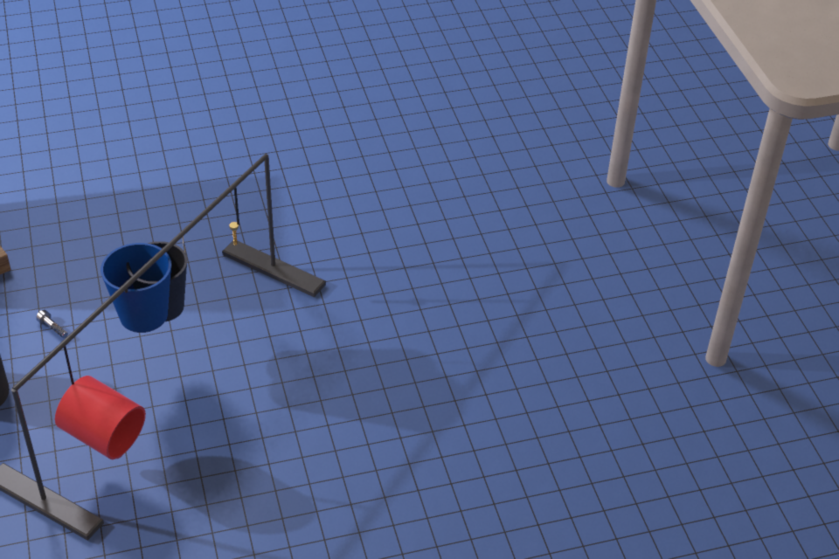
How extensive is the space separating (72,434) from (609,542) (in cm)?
65.7

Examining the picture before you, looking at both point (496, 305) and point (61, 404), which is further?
point (496, 305)

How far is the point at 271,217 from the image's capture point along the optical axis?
6.326 ft

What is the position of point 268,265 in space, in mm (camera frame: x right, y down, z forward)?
(-215, -19, 1995)

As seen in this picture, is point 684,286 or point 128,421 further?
point 684,286

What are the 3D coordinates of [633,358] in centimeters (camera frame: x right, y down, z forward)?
(29.1, 10.8, 190.5)

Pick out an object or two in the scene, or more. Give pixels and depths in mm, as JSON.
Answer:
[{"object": "bolt", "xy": [46, 320], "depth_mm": 1906}, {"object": "mug", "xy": [100, 417], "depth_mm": 1635}]

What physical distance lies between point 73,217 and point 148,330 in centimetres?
39.8

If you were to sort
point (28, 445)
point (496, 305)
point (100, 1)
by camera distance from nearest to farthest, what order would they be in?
point (28, 445) → point (496, 305) → point (100, 1)

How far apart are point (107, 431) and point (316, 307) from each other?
0.417 metres

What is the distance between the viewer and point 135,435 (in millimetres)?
1694

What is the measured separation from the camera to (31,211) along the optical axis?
2.080 metres

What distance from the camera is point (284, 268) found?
1.992m

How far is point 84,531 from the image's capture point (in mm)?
1667

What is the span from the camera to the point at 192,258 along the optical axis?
2.019 m

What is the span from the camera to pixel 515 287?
199.5cm

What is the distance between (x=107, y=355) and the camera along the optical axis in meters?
1.883

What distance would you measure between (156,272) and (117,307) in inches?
2.73
